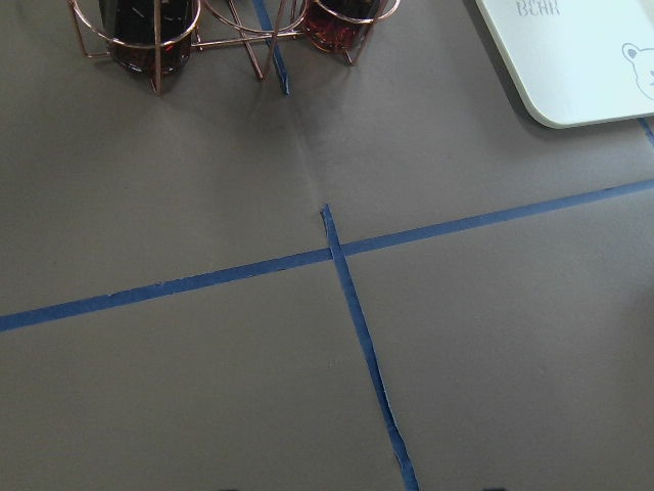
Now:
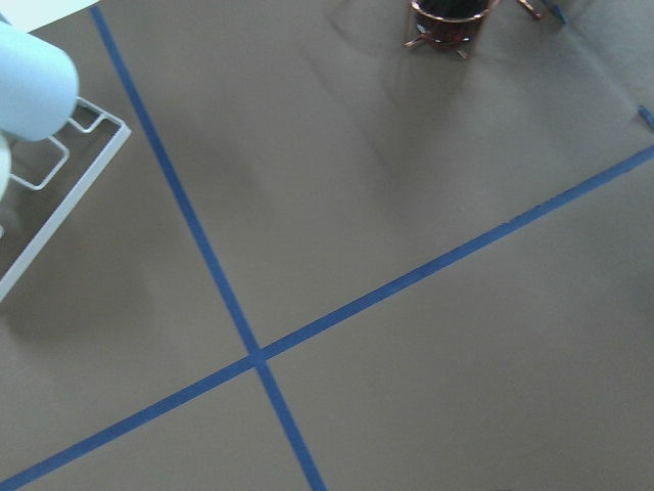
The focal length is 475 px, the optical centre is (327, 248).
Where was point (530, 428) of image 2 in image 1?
out of view
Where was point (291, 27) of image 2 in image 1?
out of view
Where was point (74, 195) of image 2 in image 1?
out of view
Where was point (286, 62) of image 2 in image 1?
out of view
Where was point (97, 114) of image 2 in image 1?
out of view
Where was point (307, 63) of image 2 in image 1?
out of view
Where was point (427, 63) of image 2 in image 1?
[109, 84]
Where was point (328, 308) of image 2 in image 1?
out of view
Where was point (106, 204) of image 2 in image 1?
out of view
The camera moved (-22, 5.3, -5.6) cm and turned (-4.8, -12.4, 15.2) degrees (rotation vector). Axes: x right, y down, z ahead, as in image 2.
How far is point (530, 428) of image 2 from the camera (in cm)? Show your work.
Same point in image 1: out of view, so can't triangulate
Depth ≈ 36.0 cm
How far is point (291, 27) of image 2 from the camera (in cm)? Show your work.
Same point in image 1: out of view, so can't triangulate
Depth ≈ 48.5 cm
